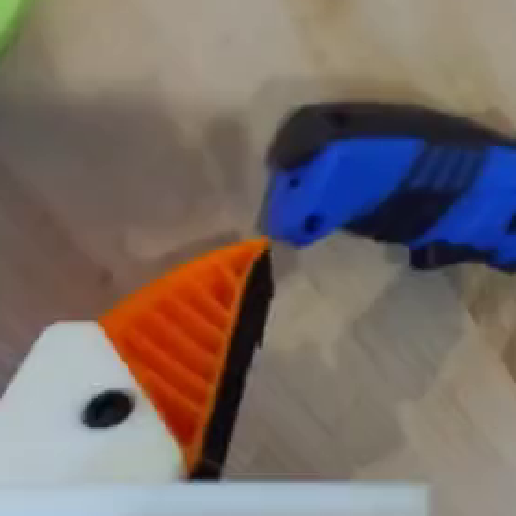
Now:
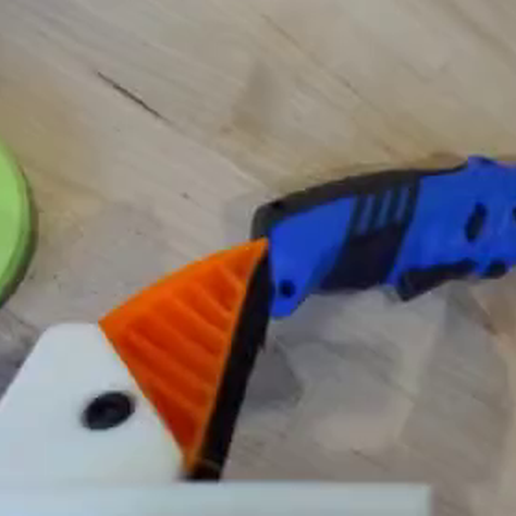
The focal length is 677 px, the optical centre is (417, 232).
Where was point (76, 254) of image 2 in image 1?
[72, 61]
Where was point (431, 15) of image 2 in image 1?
out of view
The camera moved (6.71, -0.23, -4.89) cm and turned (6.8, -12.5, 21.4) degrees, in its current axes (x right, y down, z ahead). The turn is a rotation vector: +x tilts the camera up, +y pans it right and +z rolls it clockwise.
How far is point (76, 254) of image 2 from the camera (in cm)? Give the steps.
In image 1: (72, 61)
Lens distortion: small
With the camera's turn undone = (72, 61) rotated by (-6.8, 12.5, -21.4) degrees = (222, 251)
Disparity in x = 222 - 76 = 146 px
Pixels from centre = 222 - 417 = -195 px
Depth = (focal length * move right - pixels from centre * move ahead) / disparity = (677 * 6.71 - (-195) * (-4.89)) / 146 = (4542.67 - 953.55) / 146 = 3589.12 / 146 = 24.6 cm
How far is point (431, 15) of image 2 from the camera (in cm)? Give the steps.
In image 1: out of view, so can't triangulate
Depth ≈ 34.0 cm
